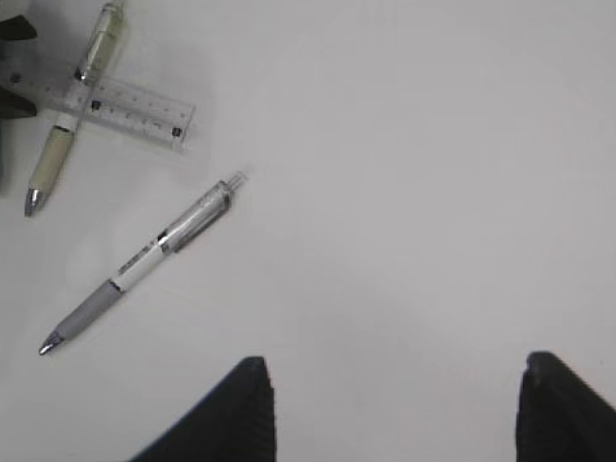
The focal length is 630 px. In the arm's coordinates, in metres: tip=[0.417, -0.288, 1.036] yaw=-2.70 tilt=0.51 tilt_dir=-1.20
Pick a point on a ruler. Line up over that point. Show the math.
Ruler: pixel (117, 105)
Spot straight below the gripper: (367, 318)
Error right in the picture ~ -0.152 m
Error up in the picture ~ 0.130 m
Picture right, in the arm's axes = (cos(yaw), sin(yaw)) = (cos(-2.70), sin(-2.70)) = (-0.904, -0.427)
Picture up, in the arm's axes = (-sin(yaw), cos(yaw)) = (0.427, -0.904)
Move = error right * picture right + error up * picture up = -0.152 * (-0.904, -0.427) + 0.130 * (0.427, -0.904) = (0.193, -0.053) m
New position = tip + move = (0.417, -0.288) + (0.193, -0.053) = (0.610, -0.341) m
Length of the move = sqrt(0.193**2 + (-0.053)**2) = 0.200 m
Lined up before the move (within 0.02 m)? 0.200 >= 0.02, so no
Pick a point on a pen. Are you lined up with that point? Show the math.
Pen: pixel (214, 202)
Spot straight below the gripper: (367, 318)
Error right in the picture ~ -0.090 m
Error up in the picture ~ 0.069 m
Picture right, in the arm's axes = (cos(yaw), sin(yaw)) = (cos(-2.70), sin(-2.70)) = (-0.904, -0.427)
Picture up, in the arm's axes = (-sin(yaw), cos(yaw)) = (0.427, -0.904)
Move = error right * picture right + error up * picture up = -0.090 * (-0.904, -0.427) + 0.069 * (0.427, -0.904) = (0.111, -0.024) m
New position = tip + move = (0.417, -0.288) + (0.111, -0.024) = (0.528, -0.312) m
Length of the move = sqrt(0.111**2 + (-0.024)**2) = 0.114 m
Lined up (within 0.02 m)? 0.114 >= 0.02, so no
